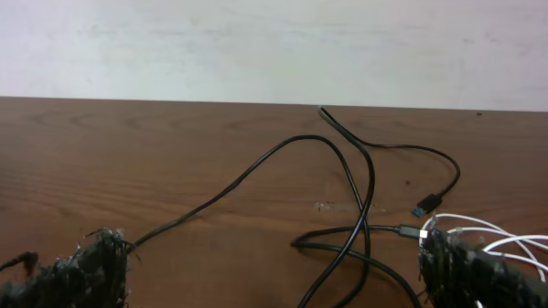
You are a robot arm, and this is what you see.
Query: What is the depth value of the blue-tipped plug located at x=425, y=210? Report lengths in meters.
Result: About 0.344 meters.
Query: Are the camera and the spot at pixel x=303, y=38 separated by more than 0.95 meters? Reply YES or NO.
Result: NO.
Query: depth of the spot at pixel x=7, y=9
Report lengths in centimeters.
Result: About 56.0 centimeters.
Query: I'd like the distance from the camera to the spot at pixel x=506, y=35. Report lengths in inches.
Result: About 20.4 inches.
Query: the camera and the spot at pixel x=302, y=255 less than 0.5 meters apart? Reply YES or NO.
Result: YES.
